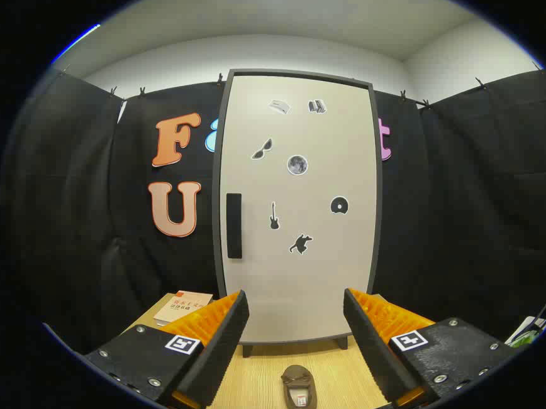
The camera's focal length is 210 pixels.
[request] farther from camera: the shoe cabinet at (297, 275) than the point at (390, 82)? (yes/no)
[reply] No
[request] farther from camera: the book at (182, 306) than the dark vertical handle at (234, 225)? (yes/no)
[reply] Yes
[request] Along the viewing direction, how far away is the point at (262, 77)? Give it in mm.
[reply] 411 millimetres
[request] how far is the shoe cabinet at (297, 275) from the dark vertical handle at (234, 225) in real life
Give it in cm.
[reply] 18.6 centimetres
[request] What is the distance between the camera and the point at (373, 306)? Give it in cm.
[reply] 10.0 centimetres
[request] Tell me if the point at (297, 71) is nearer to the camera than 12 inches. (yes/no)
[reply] No
